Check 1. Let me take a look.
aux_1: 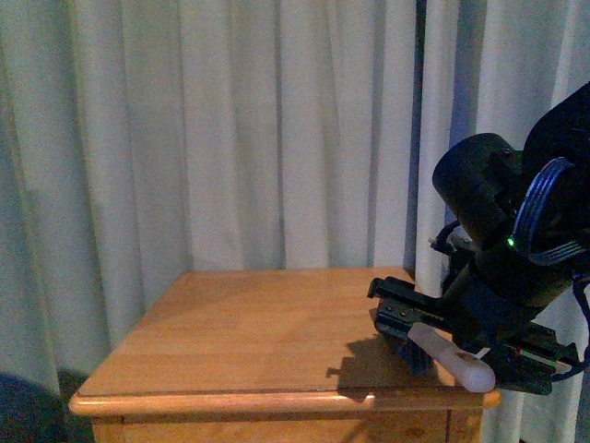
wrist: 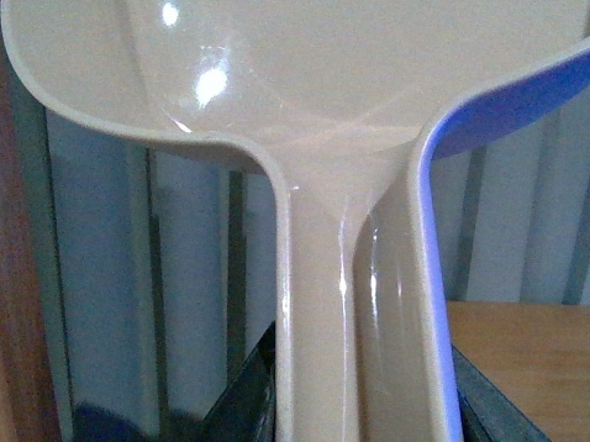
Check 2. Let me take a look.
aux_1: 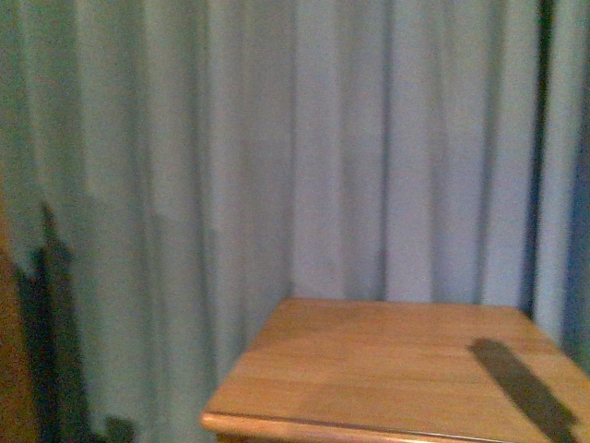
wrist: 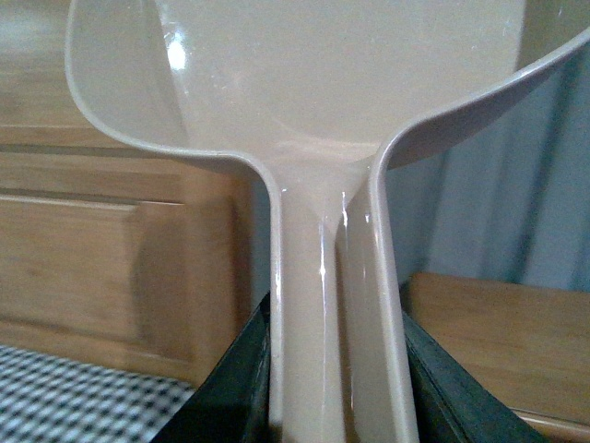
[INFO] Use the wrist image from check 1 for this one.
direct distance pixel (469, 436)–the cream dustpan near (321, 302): 1.3 inches
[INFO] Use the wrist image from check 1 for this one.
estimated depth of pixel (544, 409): 21.4 inches
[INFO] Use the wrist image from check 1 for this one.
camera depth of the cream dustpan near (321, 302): 3.5 inches
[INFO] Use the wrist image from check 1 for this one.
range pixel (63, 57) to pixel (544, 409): 23.0 inches
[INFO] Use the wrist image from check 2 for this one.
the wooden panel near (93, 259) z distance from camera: 18.7 inches
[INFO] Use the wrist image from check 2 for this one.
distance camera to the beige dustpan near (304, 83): 7.4 inches
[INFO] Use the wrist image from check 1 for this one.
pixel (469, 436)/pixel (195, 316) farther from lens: Pixel (195, 316)
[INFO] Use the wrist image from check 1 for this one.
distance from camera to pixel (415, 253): 3.0 inches
